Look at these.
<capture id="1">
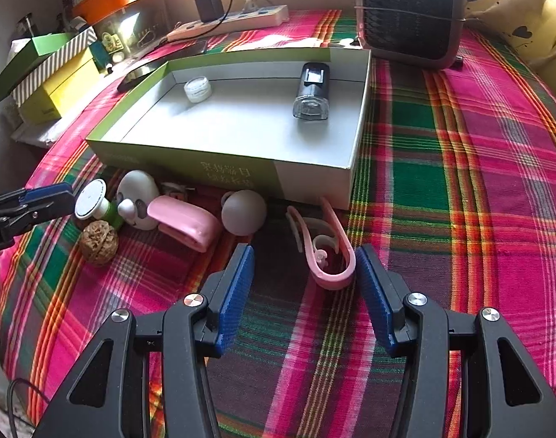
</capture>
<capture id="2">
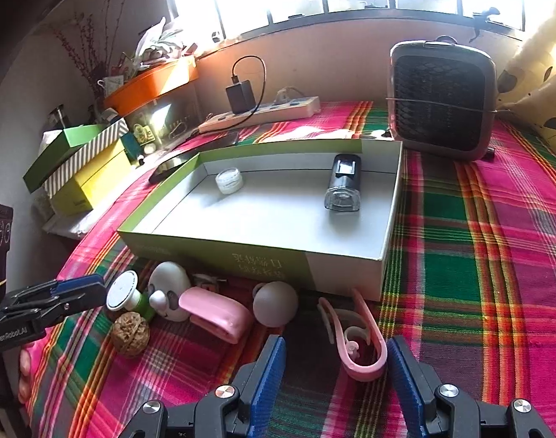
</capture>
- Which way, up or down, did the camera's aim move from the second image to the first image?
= down
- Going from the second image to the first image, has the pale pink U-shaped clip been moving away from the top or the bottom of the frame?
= the bottom
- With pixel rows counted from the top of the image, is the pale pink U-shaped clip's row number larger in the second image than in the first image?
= yes
